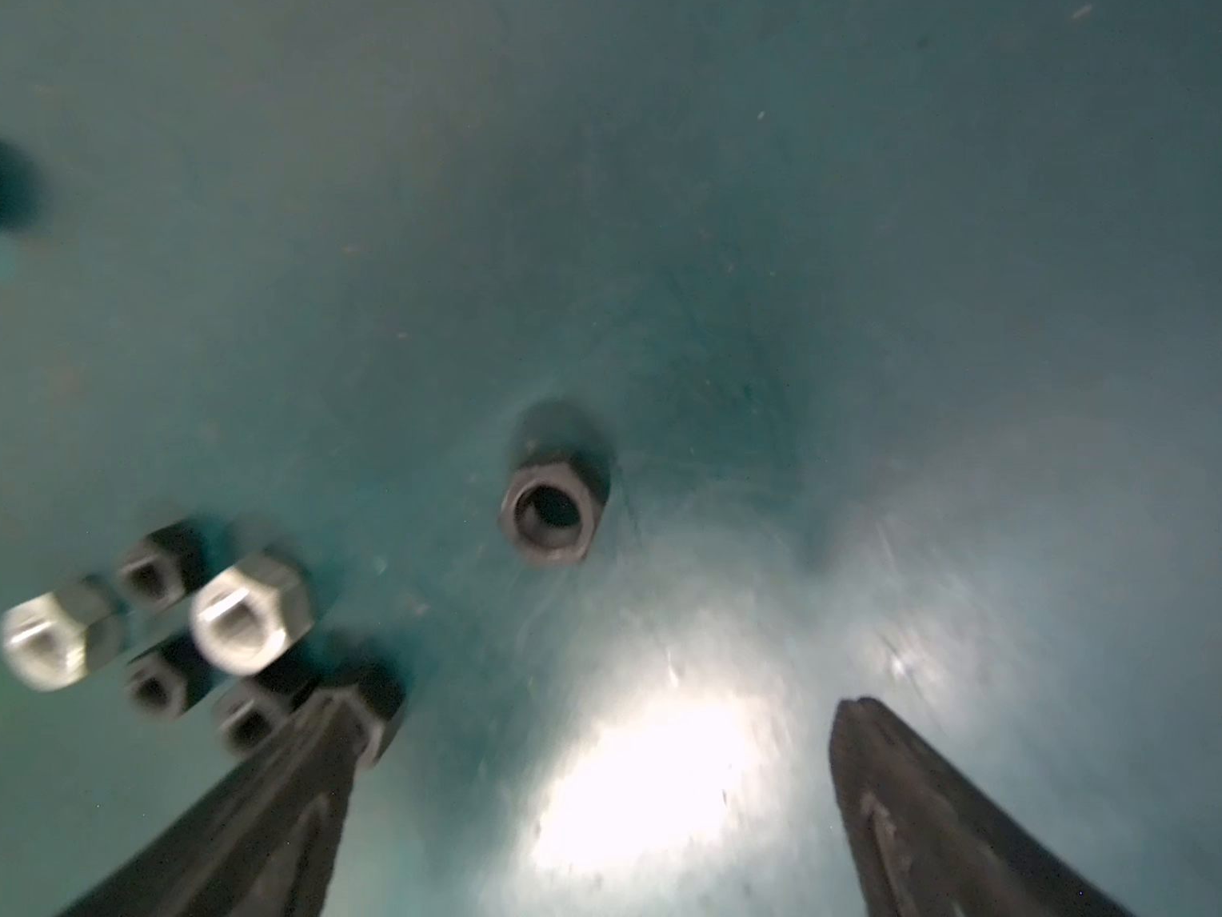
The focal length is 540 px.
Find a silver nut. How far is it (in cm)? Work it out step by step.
Location: (253, 611)
Edge pixels: (220, 574), (282, 654)
Apparent size = √((282 − 220)² + (654 − 574)²) = 101 px
Real size ≈ 2.4 cm
Depth = focal length × real size / apparent size = 540 × 2.4 / 101 = 12.8 cm
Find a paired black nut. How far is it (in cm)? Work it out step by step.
Location: (168, 682)
Edge pixels: (149, 650), (187, 710)
Apparent size = √((187 − 149)² + (710 − 650)²) = 71 px
Real size ≈ 1.8 cm
Depth = focal length × real size / apparent size = 540 × 1.8 / 71 = 13.7 cm
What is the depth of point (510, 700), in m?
0.135
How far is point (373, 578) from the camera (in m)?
0.137
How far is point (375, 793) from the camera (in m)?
0.148
